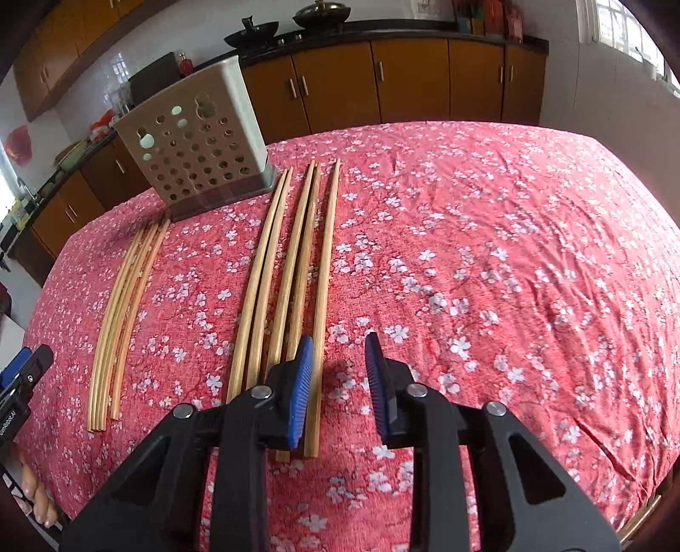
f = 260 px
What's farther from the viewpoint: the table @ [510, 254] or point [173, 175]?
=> point [173, 175]
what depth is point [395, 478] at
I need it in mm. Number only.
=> 95
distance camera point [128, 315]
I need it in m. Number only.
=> 0.187
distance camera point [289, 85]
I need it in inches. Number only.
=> 39.5
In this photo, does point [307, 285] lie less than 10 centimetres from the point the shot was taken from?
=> No
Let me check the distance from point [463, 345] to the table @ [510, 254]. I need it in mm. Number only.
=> 82
